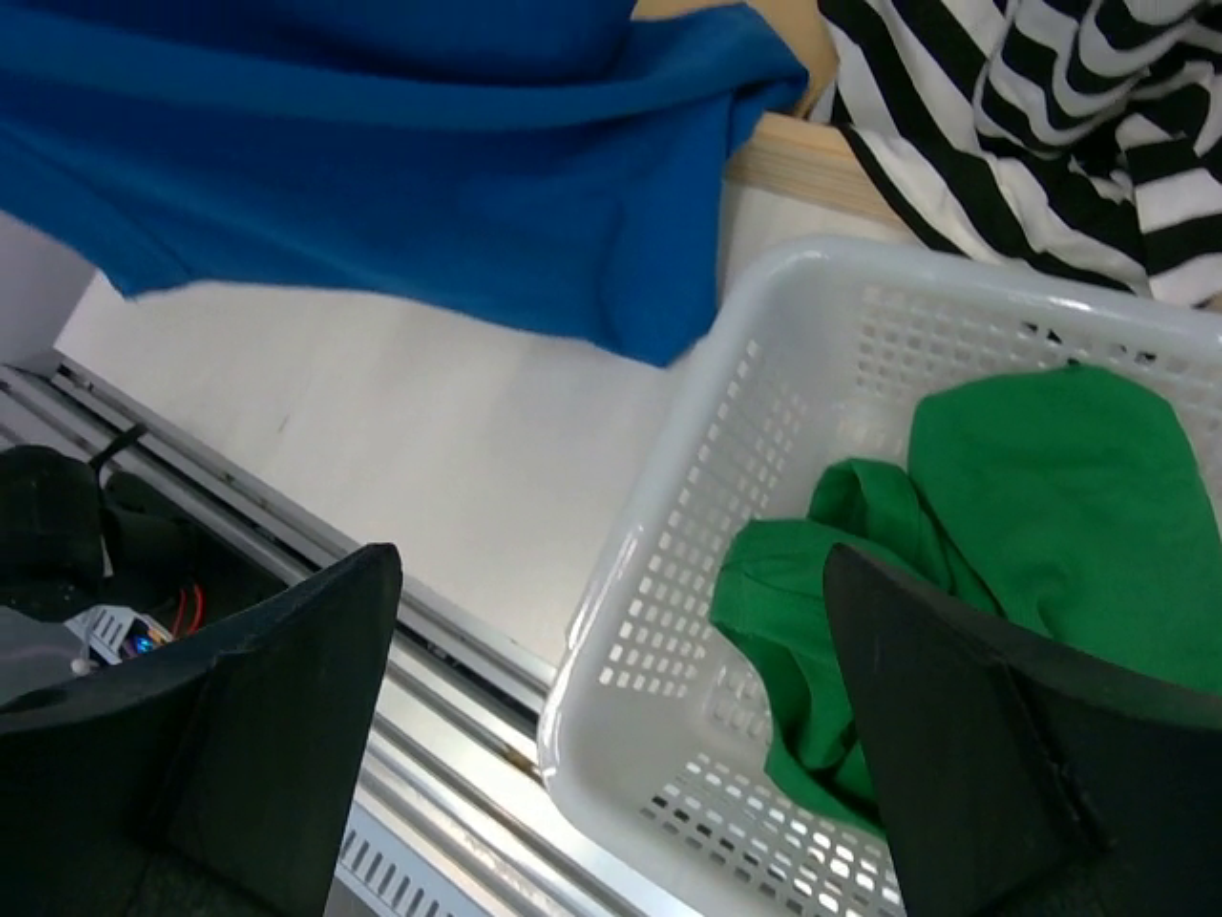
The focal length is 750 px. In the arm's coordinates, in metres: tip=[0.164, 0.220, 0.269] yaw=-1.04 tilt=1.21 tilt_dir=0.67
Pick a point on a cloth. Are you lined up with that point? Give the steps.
Cloth: pixel (1051, 501)
Going straight down, the gripper lands at: (772, 638)
Error right in the picture ~ 0.111 m
Error up in the picture ~ 0.045 m
Picture right, in the arm's axes = (cos(yaw), sin(yaw)) = (cos(-1.04), sin(-1.04)) = (0.506, -0.862)
Picture up, in the arm's axes = (-sin(yaw), cos(yaw)) = (0.862, 0.506)
Move = error right * picture right + error up * picture up = 0.111 * (0.506, -0.862) + 0.045 * (0.862, 0.506) = (0.095, -0.073) m
New position = tip + move = (0.164, 0.220) + (0.095, -0.073) = (0.259, 0.147) m
Distance to move = sqrt(0.095**2 + (-0.073)**2) = 0.120 m
Lined up (within 0.02 m)? 0.120 >= 0.02, so no
